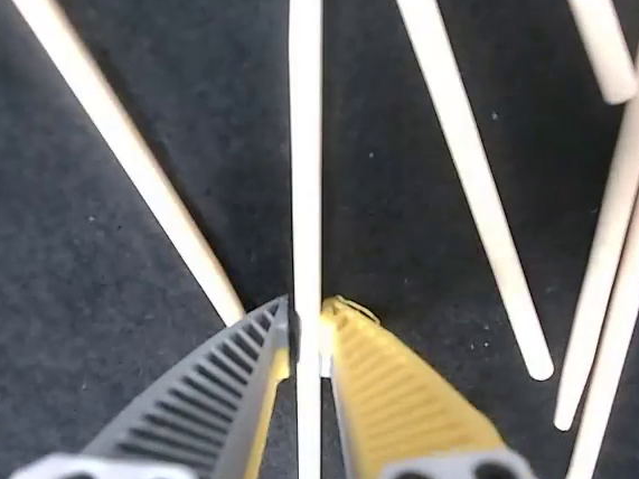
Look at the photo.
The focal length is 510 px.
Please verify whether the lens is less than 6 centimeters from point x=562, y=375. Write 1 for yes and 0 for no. 0
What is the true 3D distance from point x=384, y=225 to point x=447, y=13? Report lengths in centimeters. 4.6 centimeters or so.
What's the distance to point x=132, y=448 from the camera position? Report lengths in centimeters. 8.4 centimeters.
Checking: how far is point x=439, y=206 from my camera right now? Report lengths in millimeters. Roughly 114 millimeters from the viewpoint.
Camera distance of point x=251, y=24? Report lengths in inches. It's 3.8 inches away.
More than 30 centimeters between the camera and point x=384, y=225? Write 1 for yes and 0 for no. 0
